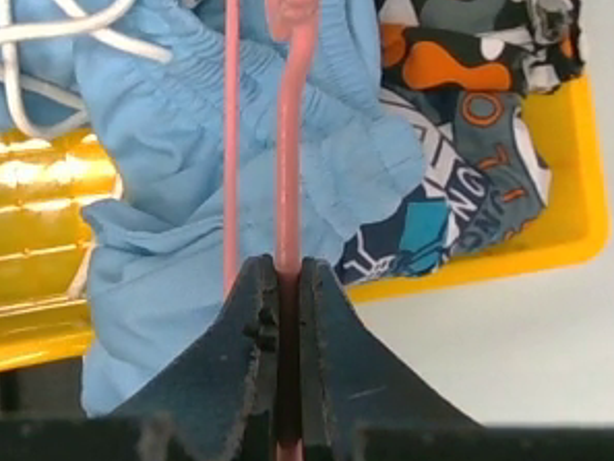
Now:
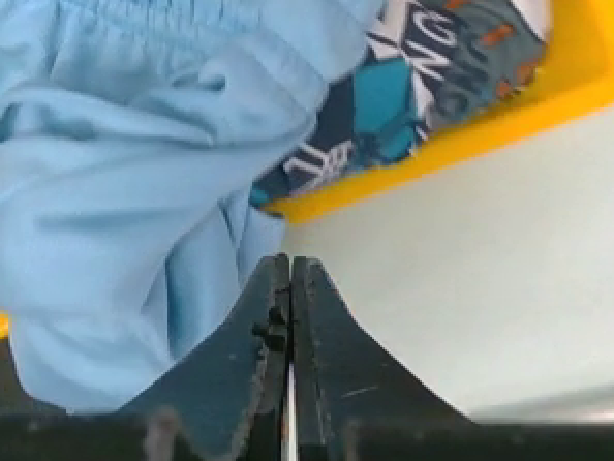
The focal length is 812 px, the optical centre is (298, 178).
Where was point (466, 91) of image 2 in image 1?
[482, 232]
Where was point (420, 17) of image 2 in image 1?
[462, 171]
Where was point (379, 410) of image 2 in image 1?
on the gripper
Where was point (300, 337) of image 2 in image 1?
on the gripper
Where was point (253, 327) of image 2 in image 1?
on the gripper
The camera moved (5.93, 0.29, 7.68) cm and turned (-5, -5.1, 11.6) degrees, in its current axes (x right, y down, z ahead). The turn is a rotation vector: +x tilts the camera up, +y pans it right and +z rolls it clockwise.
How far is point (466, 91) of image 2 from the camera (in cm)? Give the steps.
In image 1: (482, 232)
Lens distortion: small
With the camera's turn undone = (482, 232) rotated by (5, 5.1, -11.6) degrees = (559, 115)
Disparity in x = 559 - 466 = 93 px
Pixels from centre = 559 - 298 = 261 px
Depth = (focal length * move right - pixels from centre * move ahead) / disparity = (812 * 5.93 - 261 * 7.68) / 93 = (4815.16 - 2004.48) / 93 = 2810.68 / 93 = 30.2 cm
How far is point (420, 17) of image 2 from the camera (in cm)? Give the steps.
In image 1: (462, 171)
Lens distortion: small
With the camera's turn undone = (462, 171) rotated by (5, 5.1, -11.6) degrees = (527, 58)
Disparity in x = 527 - 420 = 107 px
Pixels from centre = 527 - 298 = 229 px
Depth = (focal length * move right - pixels from centre * move ahead) / disparity = (812 * 5.93 - 229 * 7.68) / 107 = (4815.16 - 1758.72) / 107 = 3056.44 / 107 = 28.6 cm
